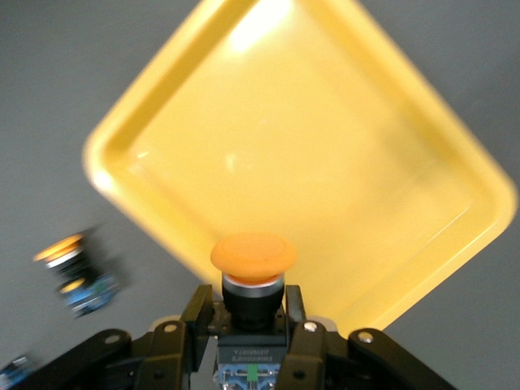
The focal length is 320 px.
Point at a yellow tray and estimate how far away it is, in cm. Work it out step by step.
Location: (279, 118)
Opposite edges: (167, 43), (439, 282)
Size in the image = sqrt((439 - 167)**2 + (282 - 43)**2) = 362 px
Real size ~ 33.1 cm
Distance = focal length * real size / size in the image = 320 * 33.1 / 362 = 29.3 cm
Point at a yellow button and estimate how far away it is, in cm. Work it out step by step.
Location: (253, 257)
Opposite edges: (210, 258), (295, 258)
Size in the image = 295 - 210 = 85 px
Real size ~ 3.8 cm
Distance = focal length * real size / size in the image = 320 * 3.8 / 85 = 14.3 cm
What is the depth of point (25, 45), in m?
0.288
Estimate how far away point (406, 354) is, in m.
0.099
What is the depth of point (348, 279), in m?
0.337
